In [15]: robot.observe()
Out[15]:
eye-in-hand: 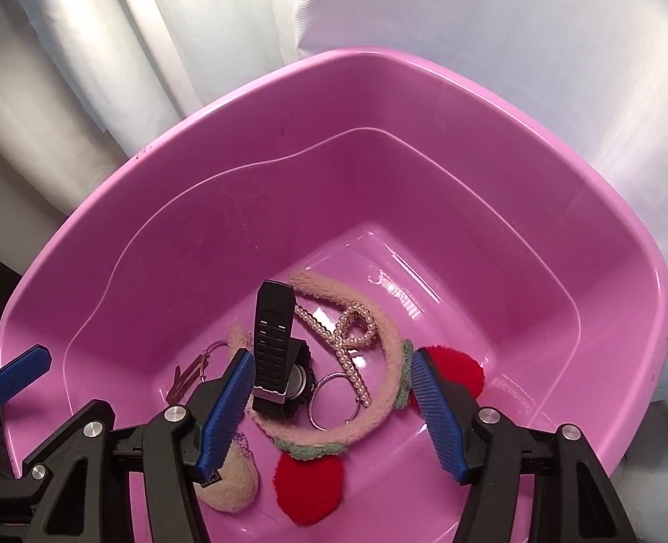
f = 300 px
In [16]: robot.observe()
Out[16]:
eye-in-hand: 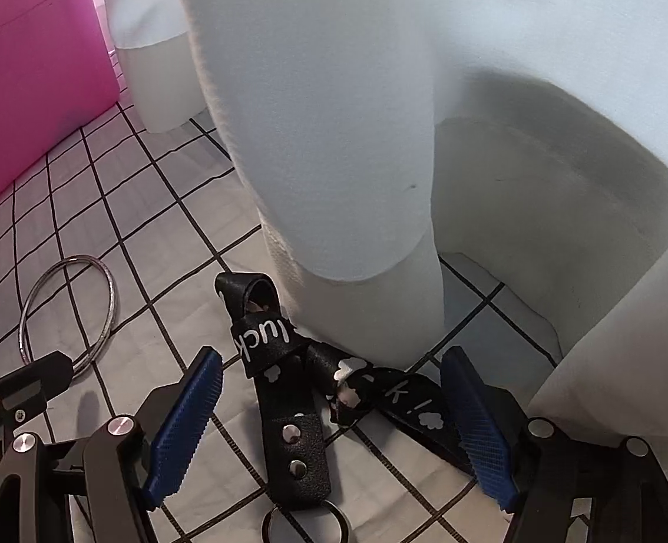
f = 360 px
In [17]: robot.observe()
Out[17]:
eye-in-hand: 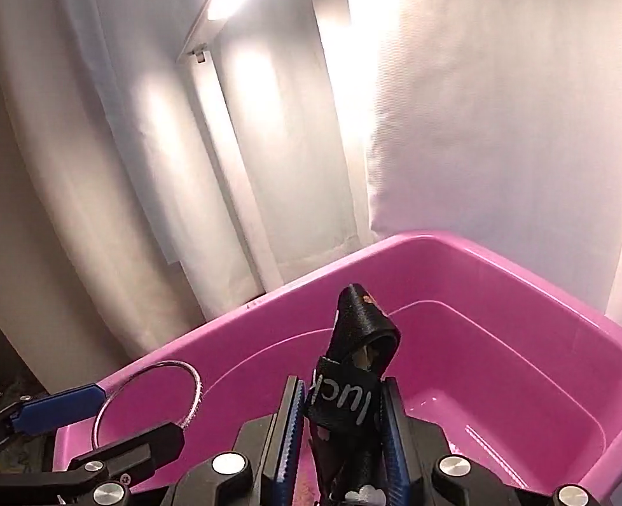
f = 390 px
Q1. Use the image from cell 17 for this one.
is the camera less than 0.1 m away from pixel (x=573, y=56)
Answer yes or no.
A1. No

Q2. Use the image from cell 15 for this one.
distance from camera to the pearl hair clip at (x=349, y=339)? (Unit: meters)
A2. 0.23 m

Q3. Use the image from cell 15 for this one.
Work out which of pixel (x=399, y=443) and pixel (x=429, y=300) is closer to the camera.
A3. Pixel (x=399, y=443)

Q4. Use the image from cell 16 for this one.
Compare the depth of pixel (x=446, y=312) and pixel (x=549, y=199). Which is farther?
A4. Pixel (x=446, y=312)

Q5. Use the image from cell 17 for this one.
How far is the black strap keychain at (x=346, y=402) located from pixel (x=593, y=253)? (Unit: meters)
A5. 0.24 m

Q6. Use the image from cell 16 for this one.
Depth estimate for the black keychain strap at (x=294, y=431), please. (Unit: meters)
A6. 0.12 m

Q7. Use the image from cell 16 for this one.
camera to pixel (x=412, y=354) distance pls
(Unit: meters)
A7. 0.12 m

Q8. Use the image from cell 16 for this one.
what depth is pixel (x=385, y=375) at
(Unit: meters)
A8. 0.12 m

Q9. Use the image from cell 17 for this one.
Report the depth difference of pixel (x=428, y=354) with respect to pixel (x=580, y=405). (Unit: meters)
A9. 0.16 m

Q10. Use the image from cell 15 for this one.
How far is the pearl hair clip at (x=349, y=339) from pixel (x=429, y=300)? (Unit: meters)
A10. 0.09 m

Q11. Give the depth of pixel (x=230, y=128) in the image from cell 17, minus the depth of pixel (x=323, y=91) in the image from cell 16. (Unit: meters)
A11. 0.42 m

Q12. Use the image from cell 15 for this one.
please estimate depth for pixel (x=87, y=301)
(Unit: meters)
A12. 0.16 m

